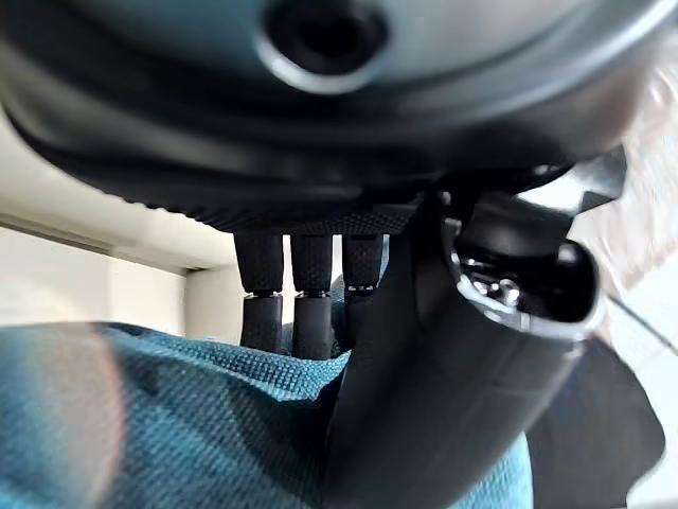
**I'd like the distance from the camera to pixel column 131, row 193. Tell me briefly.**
I'd say 64 mm.

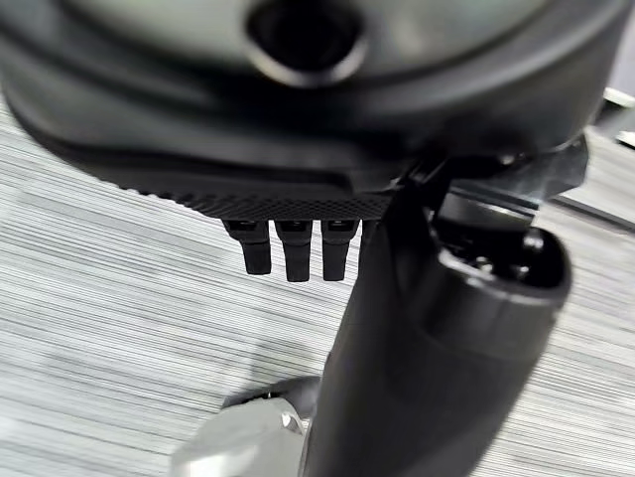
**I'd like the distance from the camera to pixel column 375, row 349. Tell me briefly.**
I'd say 73 mm.

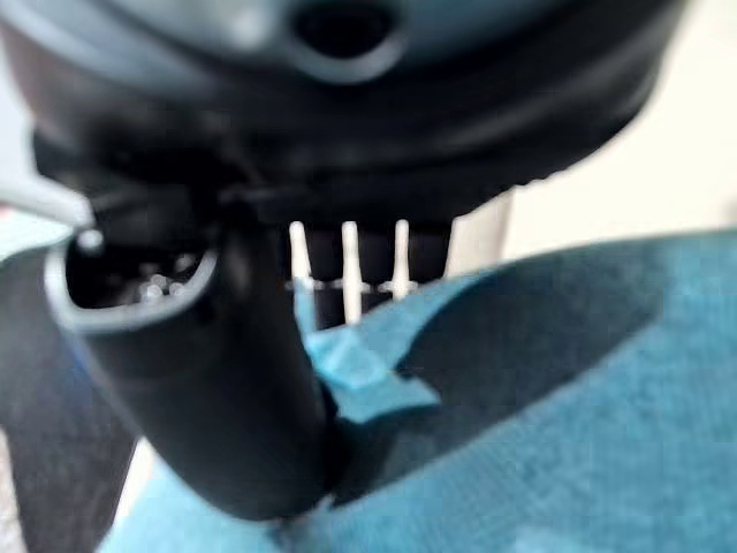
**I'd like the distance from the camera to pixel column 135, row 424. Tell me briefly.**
I'd say 67 mm.

